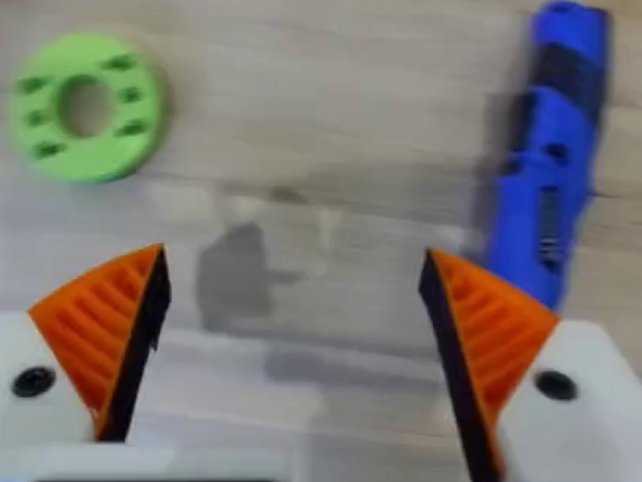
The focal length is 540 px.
(1) What is the distance between the camera and the blue screwdriver near 549,147 in metres?
Solution: 0.332 metres.
(2) Find out if the spot at 92,5 is farther than 0.44 metres from the camera
Solution: No.
(3) Please verify whether the lens is less than 0.16 metres from the spot at 350,220.
Solution: No.
(4) Could you estimate how far the spot at 51,249 is from the camera in metres?
Solution: 0.340 metres.
(5) What's the distance to the spot at 292,335 from the camera position in metres?
Solution: 0.353 metres.
(6) please estimate depth for the spot at 166,221
(in metres)
Solution: 0.346 metres.
(7) If I drew a straight line from the blue screwdriver near 549,147 to the spot at 92,5, how long would it be in metres?
Solution: 0.299 metres.
